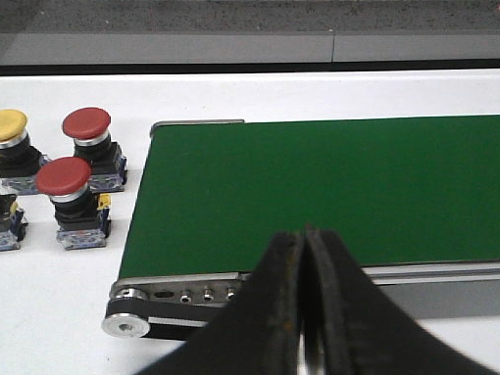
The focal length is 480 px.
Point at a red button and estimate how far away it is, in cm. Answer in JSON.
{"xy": [63, 176], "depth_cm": 35.5}
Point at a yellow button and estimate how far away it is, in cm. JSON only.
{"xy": [7, 122], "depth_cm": 39.8}
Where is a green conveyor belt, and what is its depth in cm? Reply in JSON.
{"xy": [475, 188], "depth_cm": 36.2}
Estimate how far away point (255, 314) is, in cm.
7.8
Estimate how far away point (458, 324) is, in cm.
35.6
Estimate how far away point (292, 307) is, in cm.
8.2
